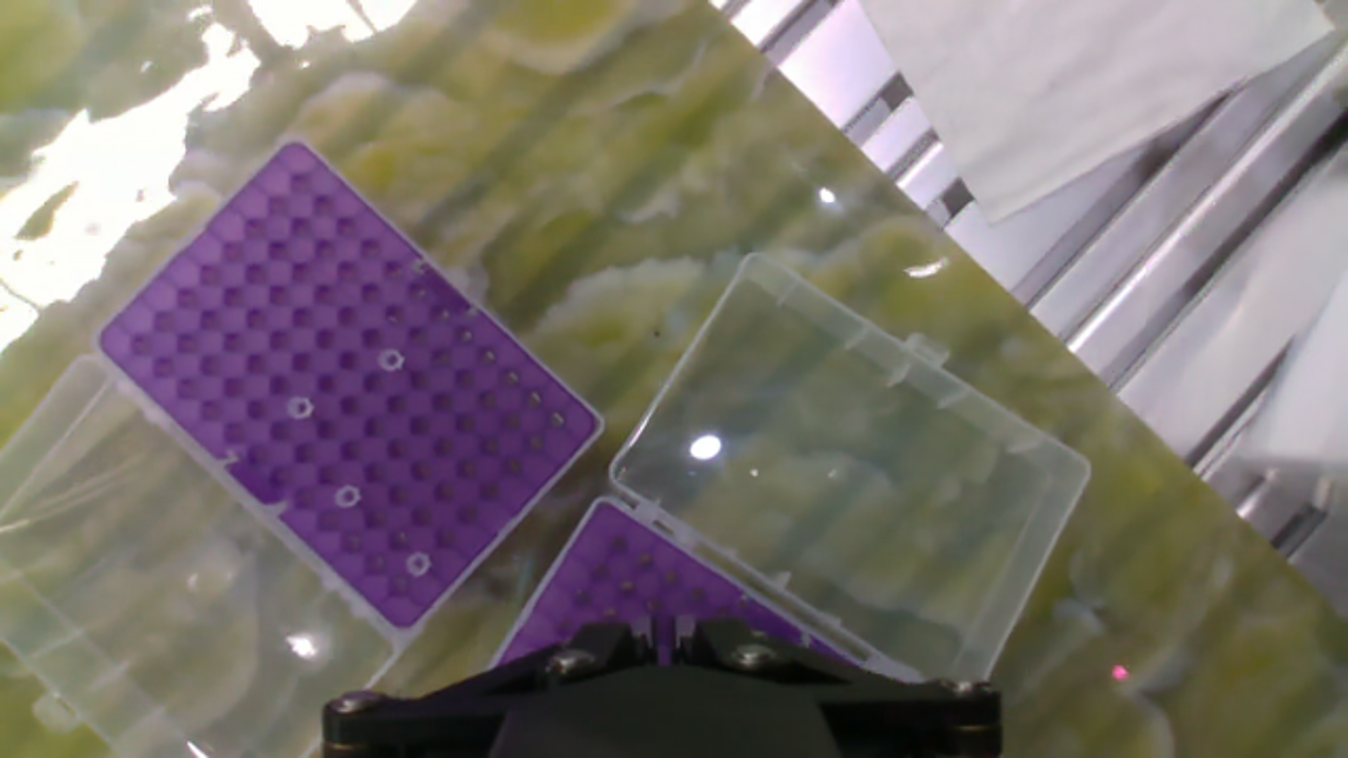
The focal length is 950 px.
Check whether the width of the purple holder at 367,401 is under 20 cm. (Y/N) Y
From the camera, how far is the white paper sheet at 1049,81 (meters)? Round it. About 0.33 m
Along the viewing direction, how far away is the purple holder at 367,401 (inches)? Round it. About 11 in
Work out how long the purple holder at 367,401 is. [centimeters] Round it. About 12 cm
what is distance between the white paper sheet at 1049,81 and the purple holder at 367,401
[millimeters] About 247 mm
